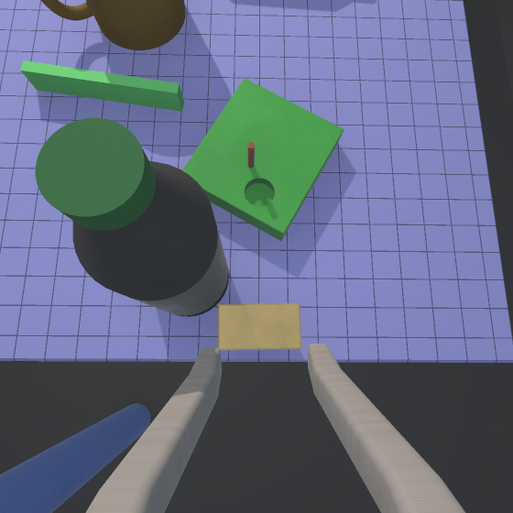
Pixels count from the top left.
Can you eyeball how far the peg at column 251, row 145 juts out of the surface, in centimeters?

2.9

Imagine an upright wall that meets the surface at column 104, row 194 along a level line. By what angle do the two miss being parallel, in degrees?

90

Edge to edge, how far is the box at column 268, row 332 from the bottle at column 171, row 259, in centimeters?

1.0

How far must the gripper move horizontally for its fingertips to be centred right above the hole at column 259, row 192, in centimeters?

11.5

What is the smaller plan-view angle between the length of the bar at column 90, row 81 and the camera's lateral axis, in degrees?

9

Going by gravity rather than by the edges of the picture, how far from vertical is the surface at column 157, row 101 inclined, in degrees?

0

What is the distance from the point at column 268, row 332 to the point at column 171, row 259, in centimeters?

7.7

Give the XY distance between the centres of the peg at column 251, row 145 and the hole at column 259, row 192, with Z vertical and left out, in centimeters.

2.3

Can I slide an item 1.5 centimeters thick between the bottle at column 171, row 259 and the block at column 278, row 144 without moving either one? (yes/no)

yes

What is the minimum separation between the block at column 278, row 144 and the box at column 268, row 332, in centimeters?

5.6

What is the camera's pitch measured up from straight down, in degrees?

13

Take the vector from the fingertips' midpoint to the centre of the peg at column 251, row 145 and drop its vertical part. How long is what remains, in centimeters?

13.6

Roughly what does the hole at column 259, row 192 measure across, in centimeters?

2.3

